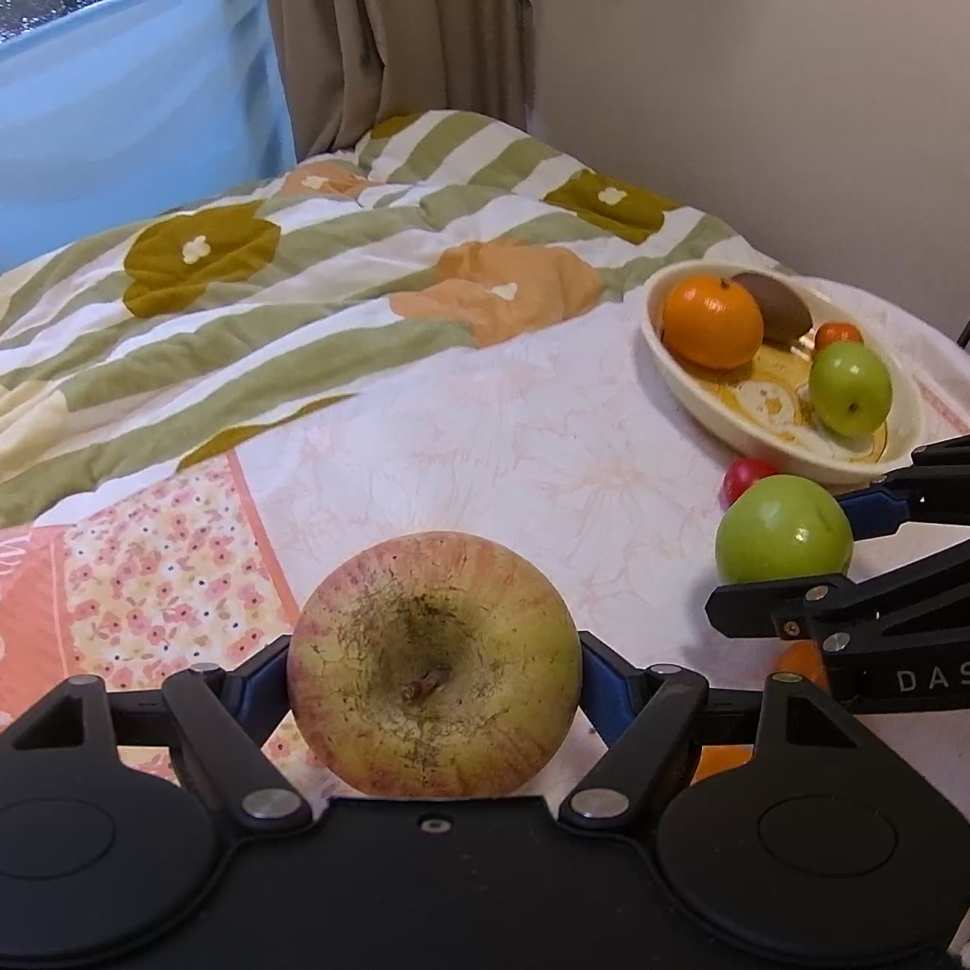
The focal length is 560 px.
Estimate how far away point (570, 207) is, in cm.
83.4
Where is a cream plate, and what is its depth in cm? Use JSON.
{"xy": [753, 405], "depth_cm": 28.0}
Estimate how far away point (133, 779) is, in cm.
5.8
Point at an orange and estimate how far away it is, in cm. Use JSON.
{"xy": [712, 324], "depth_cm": 26.9}
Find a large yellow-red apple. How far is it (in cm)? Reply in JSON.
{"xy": [435, 658], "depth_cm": 12.0}
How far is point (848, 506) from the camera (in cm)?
16.2
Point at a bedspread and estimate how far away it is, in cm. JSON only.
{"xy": [66, 456], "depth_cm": 55.4}
